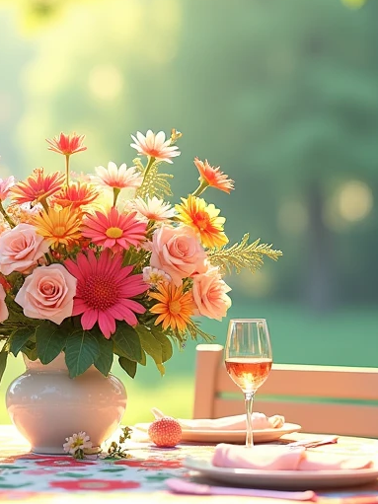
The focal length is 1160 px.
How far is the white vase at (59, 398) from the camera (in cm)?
243.6
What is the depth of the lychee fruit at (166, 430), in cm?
260.2
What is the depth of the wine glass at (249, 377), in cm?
226.2
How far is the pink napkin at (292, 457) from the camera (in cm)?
205.5
